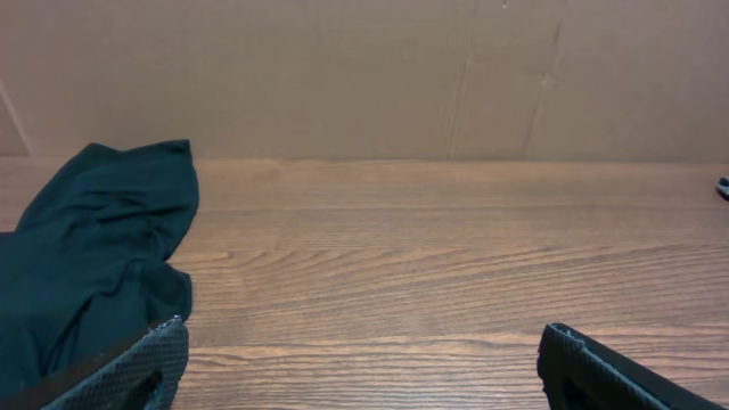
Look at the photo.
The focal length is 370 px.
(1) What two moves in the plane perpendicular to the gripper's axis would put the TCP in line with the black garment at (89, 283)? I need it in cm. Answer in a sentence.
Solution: To center the black garment at (89, 283) on the tool axis, the gripper moves 22 cm left and 11 cm down.
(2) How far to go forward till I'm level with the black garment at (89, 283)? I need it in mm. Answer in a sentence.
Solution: Measured along the approach axis, the fingertips are short of the black garment at (89, 283) by 166 mm.
